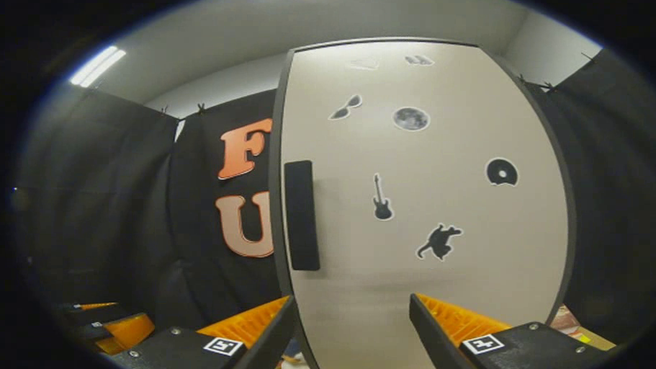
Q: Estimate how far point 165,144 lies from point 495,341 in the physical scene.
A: Approx. 50.5 in.
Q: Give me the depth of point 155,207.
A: Approx. 29.1 in.
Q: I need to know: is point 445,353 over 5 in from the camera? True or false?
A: False.
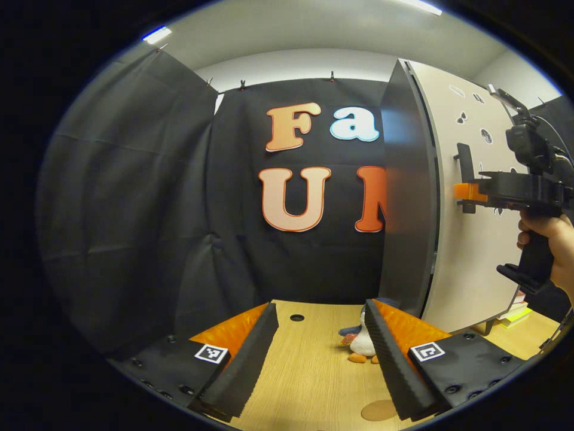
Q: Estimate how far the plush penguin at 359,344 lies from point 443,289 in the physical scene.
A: Approx. 11.1 in.
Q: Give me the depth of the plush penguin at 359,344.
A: Approx. 14.8 in.
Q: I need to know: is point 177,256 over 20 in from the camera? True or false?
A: True.
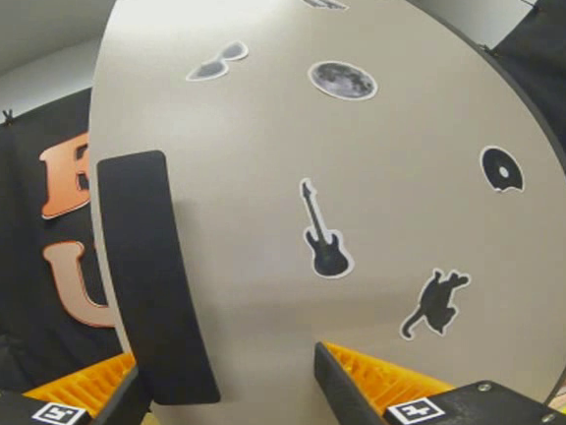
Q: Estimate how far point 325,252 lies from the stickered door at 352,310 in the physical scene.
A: Approx. 1.5 in.
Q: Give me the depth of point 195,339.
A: Approx. 4.5 in.
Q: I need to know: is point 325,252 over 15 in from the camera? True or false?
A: False.
